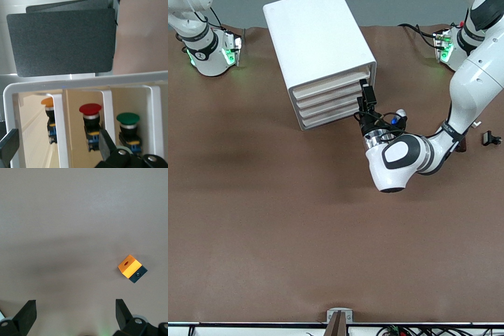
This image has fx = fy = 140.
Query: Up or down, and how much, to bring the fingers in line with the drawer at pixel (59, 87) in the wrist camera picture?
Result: up: 2.3 in
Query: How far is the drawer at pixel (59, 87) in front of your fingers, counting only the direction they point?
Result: 0.8 in
